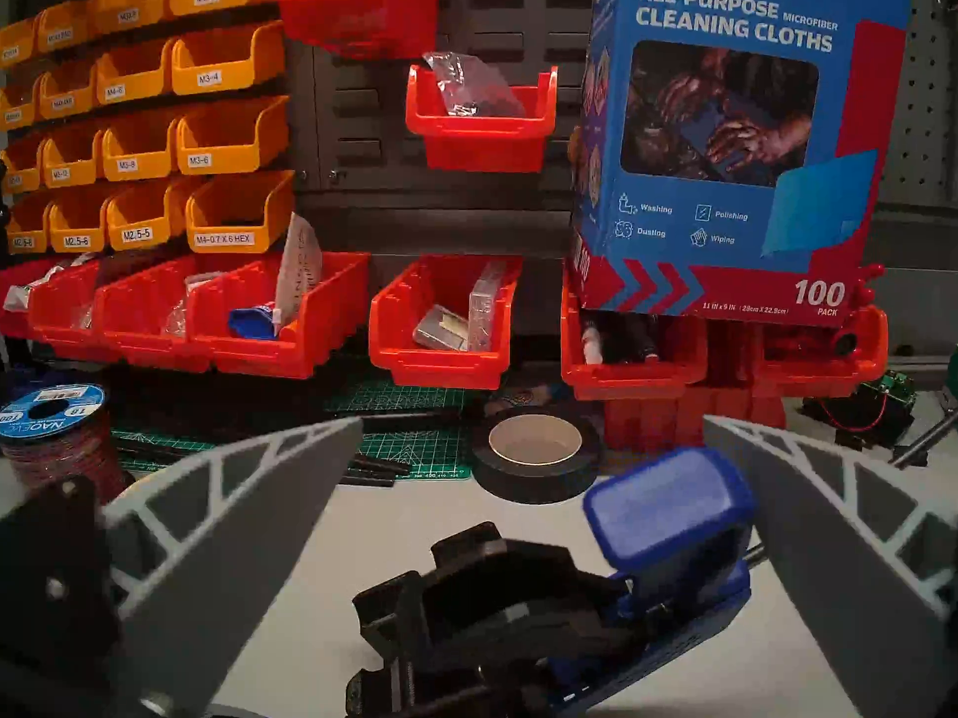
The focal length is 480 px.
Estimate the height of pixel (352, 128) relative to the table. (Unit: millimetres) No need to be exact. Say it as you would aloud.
Two hundred eighty-three millimetres.
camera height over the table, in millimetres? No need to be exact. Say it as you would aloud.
Two hundred fifty-five millimetres.
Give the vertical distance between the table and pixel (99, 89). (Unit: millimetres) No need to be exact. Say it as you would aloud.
Three hundred thirty-seven millimetres.
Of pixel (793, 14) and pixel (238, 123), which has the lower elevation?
Pixel (238, 123).
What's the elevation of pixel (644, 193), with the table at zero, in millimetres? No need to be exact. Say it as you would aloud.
Two hundred thirty-four millimetres.
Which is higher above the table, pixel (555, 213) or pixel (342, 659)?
Pixel (555, 213).
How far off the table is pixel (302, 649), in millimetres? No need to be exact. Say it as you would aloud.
Zero millimetres.
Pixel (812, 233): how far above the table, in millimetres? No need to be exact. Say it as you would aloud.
Two hundred thirteen millimetres.
